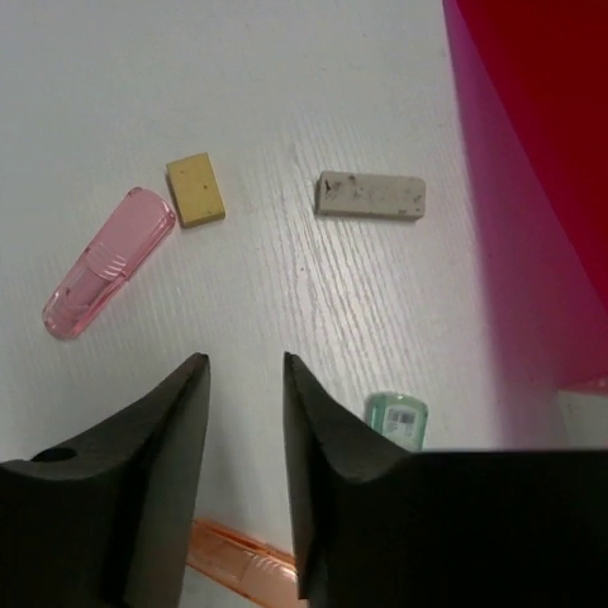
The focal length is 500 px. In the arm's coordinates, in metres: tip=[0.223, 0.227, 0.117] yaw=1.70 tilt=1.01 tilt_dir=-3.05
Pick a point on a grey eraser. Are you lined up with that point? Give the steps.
Grey eraser: pixel (394, 196)
Going straight down, the gripper lands at: (242, 369)
Error right in the picture ~ 0.077 m
Error up in the picture ~ 0.088 m
Picture right, in the arm's axes = (cos(yaw), sin(yaw)) = (cos(1.70), sin(1.70)) = (-0.129, 0.992)
Picture up, in the arm's axes = (-sin(yaw), cos(yaw)) = (-0.992, -0.129)
Move = error right * picture right + error up * picture up = 0.077 * (-0.129, 0.992) + 0.088 * (-0.992, -0.129) = (-0.097, 0.065) m
New position = tip + move = (0.223, 0.227) + (-0.097, 0.065) = (0.126, 0.292) m
Length of the move = sqrt((-0.097)**2 + 0.065**2) = 0.117 m
Lined up (within 0.02 m)? 0.117 >= 0.02, so no
